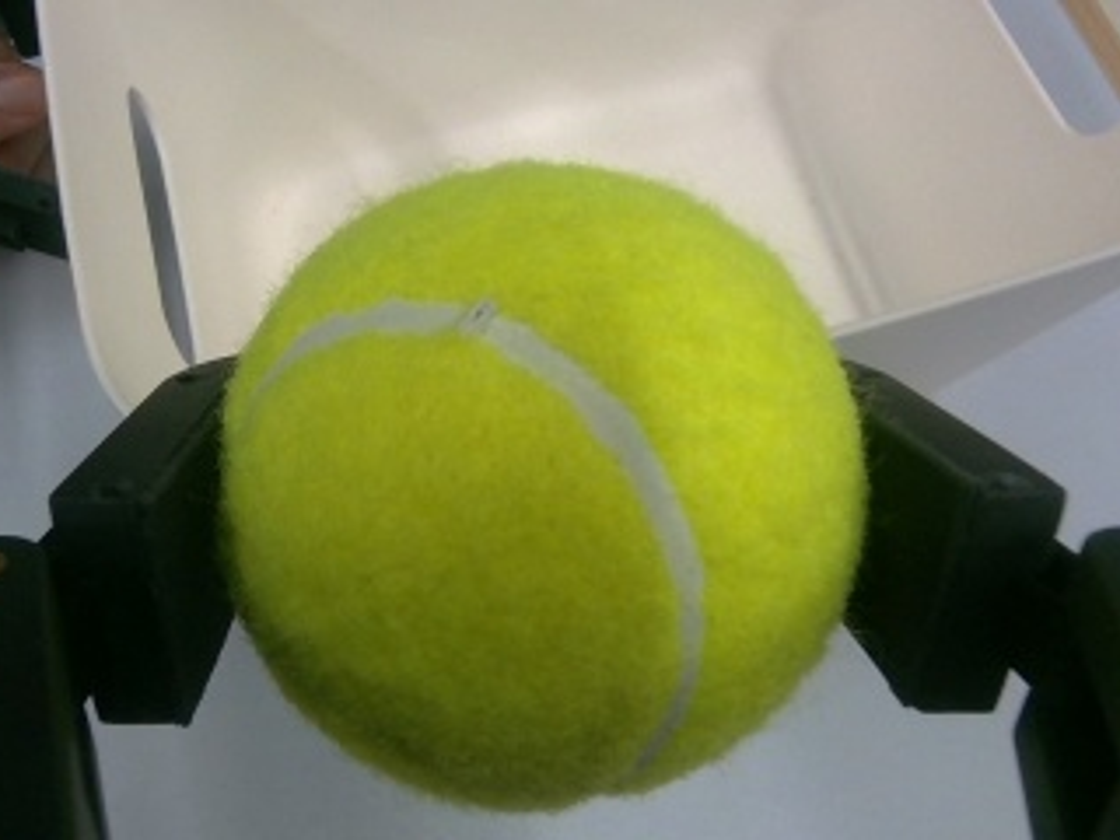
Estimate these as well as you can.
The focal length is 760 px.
width across the yellow-green tennis ball: 6.3 centimeters
sensor-to-yellow-green tennis ball distance: 6.2 centimeters
